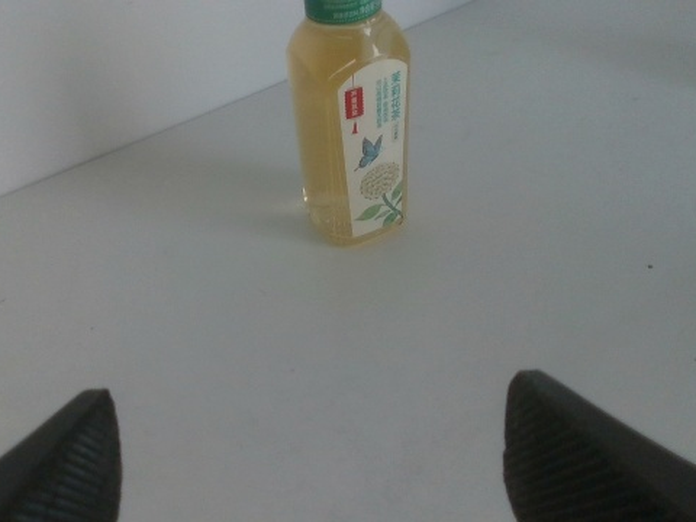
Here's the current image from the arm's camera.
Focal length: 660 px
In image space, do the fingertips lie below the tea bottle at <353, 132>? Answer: Yes.
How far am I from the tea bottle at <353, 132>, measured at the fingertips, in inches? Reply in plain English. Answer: The tea bottle at <353, 132> sits 10.2 in from the gripper's fingertips.
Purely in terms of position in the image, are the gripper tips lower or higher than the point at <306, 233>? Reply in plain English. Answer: In the image, the gripper tips appear lower than the point at <306, 233>.
